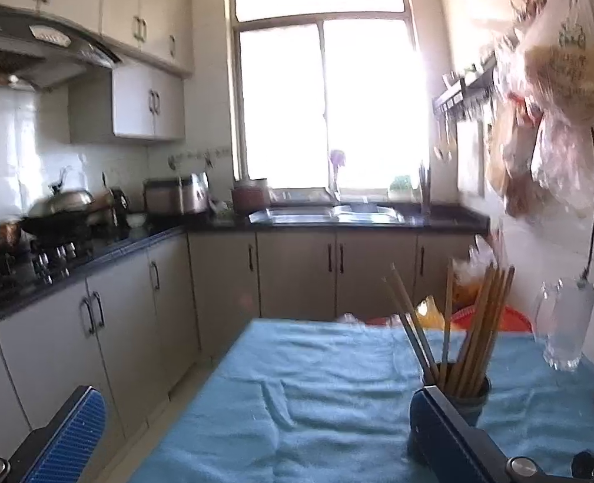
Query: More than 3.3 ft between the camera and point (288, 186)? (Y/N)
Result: Y
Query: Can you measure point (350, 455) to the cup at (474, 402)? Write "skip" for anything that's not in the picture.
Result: around 0.5 ft
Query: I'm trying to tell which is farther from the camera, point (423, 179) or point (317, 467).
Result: point (423, 179)
